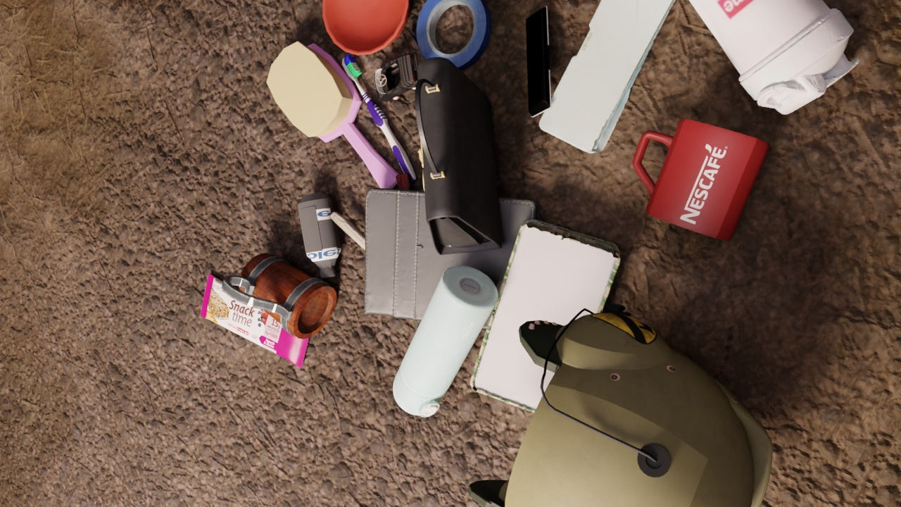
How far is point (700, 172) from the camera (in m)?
0.597
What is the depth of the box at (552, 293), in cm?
71.7
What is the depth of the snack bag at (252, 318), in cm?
93.3
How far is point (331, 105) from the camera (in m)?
0.803
